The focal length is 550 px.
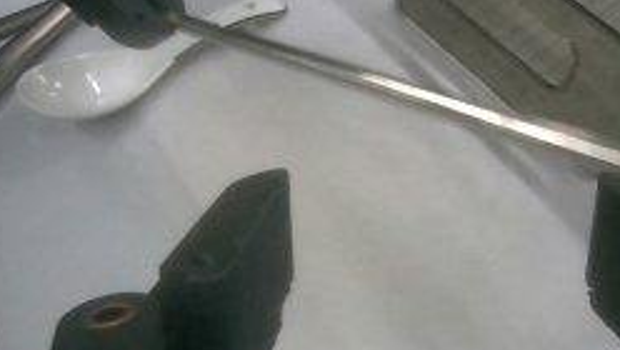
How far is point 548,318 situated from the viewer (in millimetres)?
204

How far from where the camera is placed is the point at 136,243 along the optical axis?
239mm

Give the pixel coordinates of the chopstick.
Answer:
[413, 96]

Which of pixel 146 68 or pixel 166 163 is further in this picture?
pixel 146 68

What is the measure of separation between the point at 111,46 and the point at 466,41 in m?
0.184

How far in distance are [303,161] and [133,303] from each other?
0.605 ft

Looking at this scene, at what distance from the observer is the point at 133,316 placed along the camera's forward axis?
0.068 m

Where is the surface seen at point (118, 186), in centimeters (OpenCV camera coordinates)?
(-8.3, 0.5, 25.6)

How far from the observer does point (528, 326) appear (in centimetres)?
20.3

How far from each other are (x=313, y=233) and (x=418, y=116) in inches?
3.08

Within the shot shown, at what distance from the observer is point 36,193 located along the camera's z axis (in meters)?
0.258

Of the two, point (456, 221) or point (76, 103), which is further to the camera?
point (76, 103)

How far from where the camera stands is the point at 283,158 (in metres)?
0.254

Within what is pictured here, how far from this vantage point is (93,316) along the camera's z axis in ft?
0.228

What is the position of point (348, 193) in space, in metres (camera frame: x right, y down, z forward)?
(0.018, 0.008, 0.242)

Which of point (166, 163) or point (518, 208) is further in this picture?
point (166, 163)

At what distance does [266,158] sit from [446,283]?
0.099 meters

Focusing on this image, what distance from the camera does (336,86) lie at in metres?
0.274
